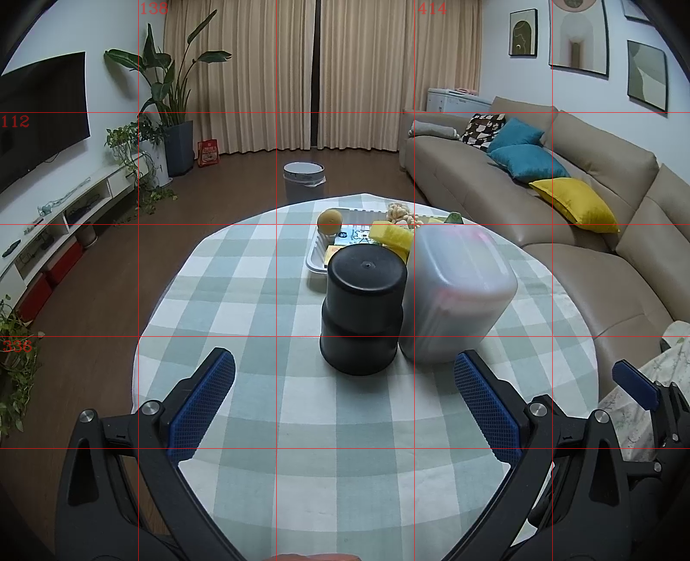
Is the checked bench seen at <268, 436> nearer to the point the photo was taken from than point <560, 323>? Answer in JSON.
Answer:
{"result": true}
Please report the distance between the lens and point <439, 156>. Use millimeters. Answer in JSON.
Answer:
{"result_mm": 1366}
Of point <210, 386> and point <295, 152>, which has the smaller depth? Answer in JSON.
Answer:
{"result": "point <210, 386>"}
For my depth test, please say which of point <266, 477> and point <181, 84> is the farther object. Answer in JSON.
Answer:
{"result": "point <181, 84>"}
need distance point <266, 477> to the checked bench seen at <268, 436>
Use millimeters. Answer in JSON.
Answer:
{"result_mm": 40}
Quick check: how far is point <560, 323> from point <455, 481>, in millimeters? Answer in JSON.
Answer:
{"result_mm": 293}
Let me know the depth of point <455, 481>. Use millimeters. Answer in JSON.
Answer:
{"result_mm": 166}
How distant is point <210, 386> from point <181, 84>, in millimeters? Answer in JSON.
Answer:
{"result_mm": 2984}
